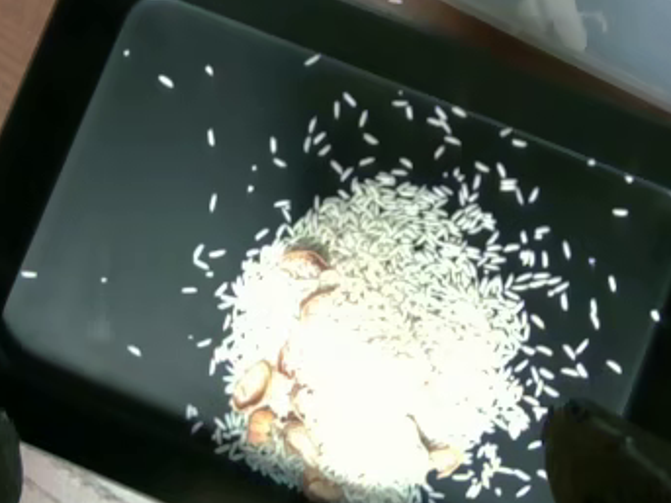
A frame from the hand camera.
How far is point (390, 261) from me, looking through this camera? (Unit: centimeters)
26.1 centimeters

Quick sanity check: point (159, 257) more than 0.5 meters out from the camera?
no

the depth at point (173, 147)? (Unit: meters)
0.256 meters

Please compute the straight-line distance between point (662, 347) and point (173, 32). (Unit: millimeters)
236 millimeters

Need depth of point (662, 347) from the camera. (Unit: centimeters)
26.6 centimeters

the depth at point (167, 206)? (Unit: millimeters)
256 millimeters

